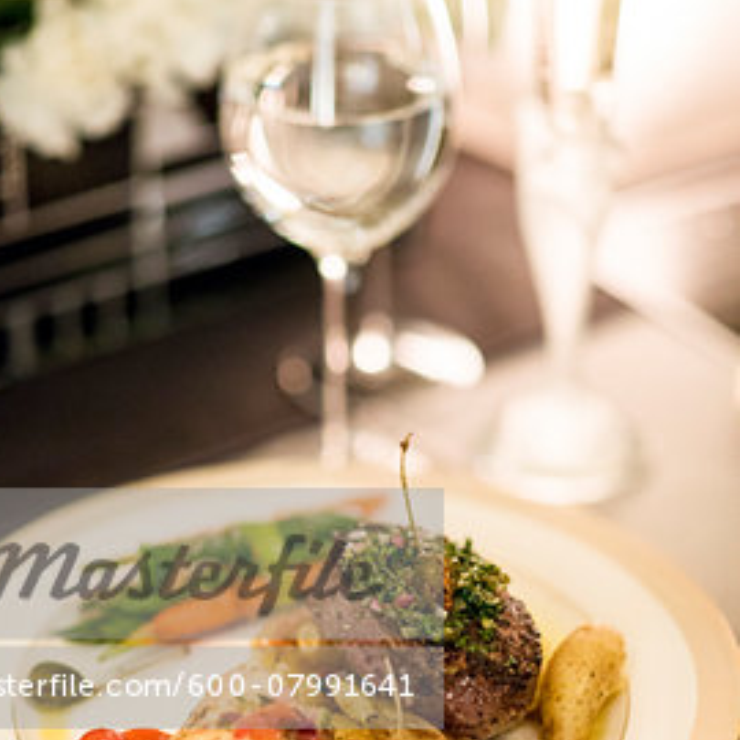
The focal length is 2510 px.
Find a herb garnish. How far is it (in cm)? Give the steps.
Location: (472, 598)
Opposite edges: (470, 541), (475, 653)
Size in the image = √((475 − 470)² + (653 − 541)²) = 112 px
True size ≈ 3.9 cm
Depth = focal length × true size / size in the image = 2510 × 3.9 / 112 = 87.4 cm
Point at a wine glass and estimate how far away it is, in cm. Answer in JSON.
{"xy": [341, 119], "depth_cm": 102.8}
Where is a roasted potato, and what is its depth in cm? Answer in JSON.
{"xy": [579, 686], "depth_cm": 85.8}
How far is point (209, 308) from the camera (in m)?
1.236
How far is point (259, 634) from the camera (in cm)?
93.3
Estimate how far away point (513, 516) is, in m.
0.961
